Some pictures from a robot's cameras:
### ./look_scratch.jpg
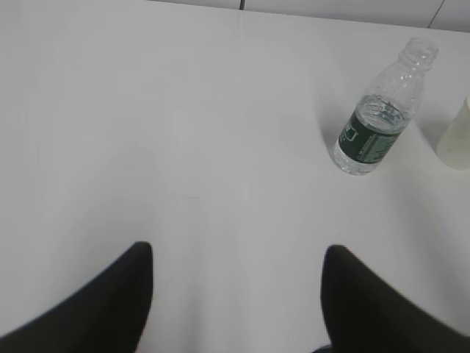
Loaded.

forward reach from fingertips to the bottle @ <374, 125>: 26.0 cm
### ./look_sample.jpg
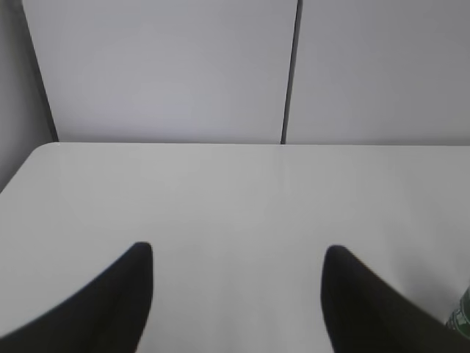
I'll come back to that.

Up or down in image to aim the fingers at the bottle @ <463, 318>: down
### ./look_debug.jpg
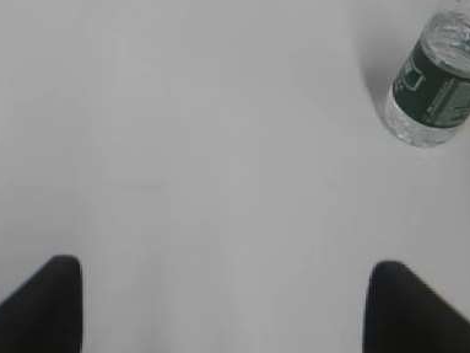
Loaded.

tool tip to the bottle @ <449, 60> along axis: 26.2 cm
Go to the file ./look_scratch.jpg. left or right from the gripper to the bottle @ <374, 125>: right
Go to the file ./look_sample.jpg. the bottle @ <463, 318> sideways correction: 17.2 cm right
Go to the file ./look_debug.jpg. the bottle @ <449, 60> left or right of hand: right
